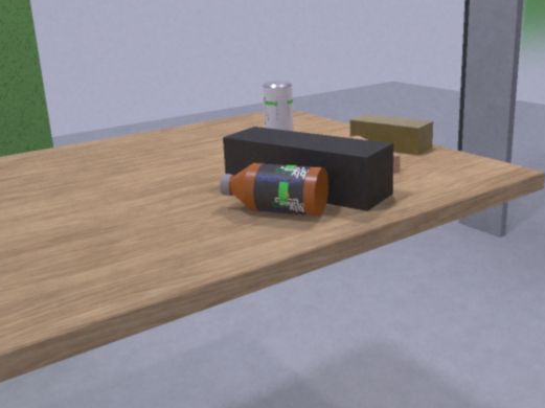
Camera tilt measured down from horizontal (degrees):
20
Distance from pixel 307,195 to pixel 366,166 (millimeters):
92
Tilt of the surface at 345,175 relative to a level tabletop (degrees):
90
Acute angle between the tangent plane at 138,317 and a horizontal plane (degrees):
90
